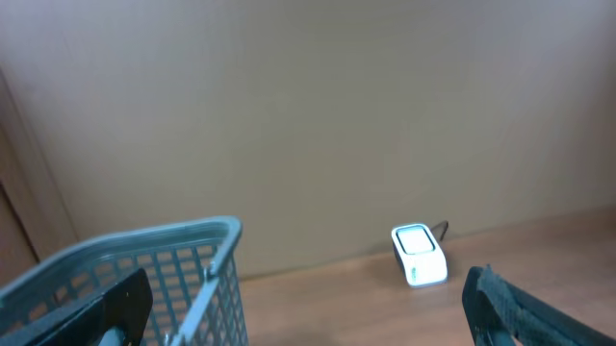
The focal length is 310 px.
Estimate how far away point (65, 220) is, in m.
0.75
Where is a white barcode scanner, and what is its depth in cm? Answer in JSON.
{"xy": [420, 256], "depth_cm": 66.9}
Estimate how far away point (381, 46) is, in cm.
70.5
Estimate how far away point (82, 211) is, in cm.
75.6
